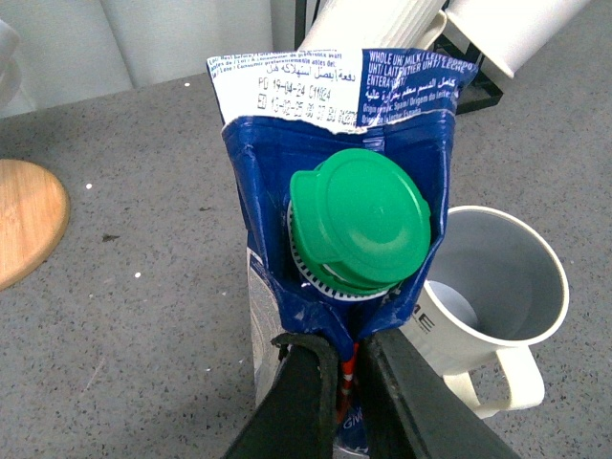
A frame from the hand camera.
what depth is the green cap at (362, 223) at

about 7.6 centimetres

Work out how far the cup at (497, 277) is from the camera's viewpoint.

about 24.6 centimetres

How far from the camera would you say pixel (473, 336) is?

about 17.9 centimetres

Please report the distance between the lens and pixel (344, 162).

about 7.9 centimetres

